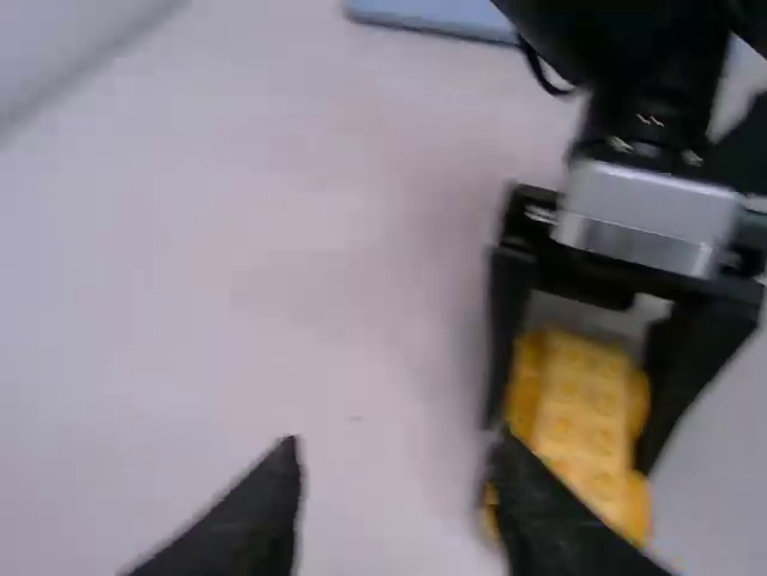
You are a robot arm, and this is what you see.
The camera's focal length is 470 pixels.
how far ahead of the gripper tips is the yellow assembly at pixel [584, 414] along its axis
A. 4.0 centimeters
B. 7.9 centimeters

B.

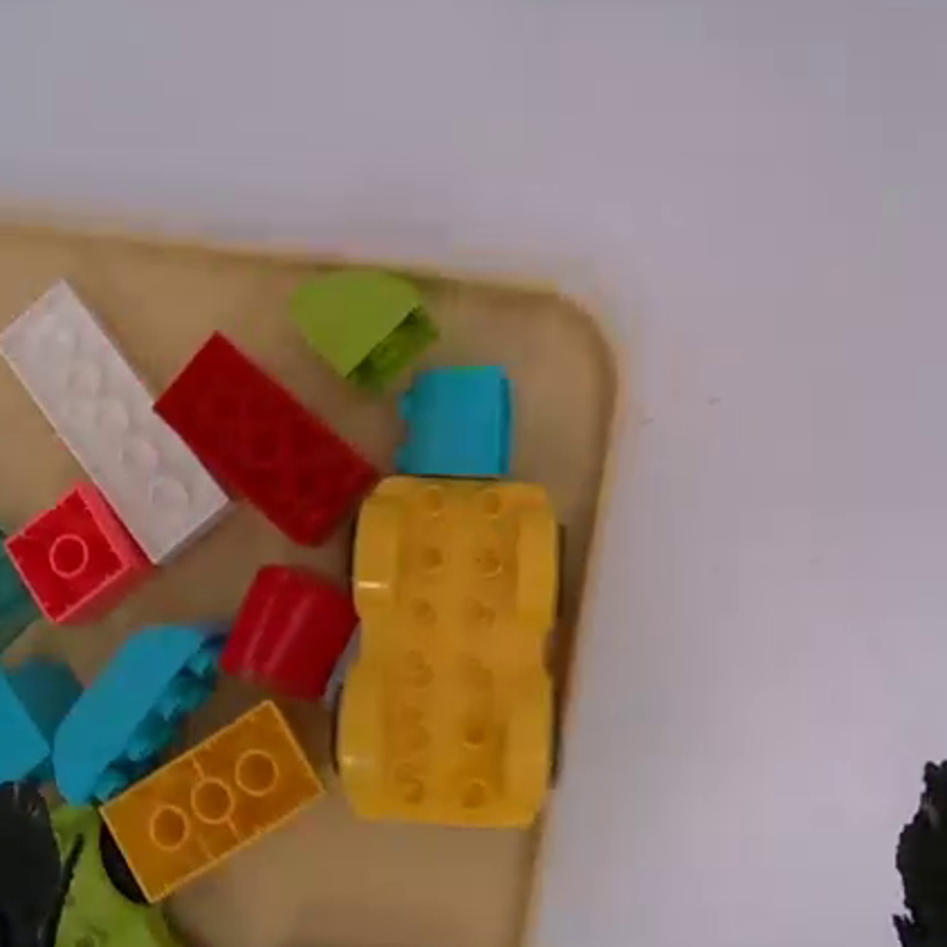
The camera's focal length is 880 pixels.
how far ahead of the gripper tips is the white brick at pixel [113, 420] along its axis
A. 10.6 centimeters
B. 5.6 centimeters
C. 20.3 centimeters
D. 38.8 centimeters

C.

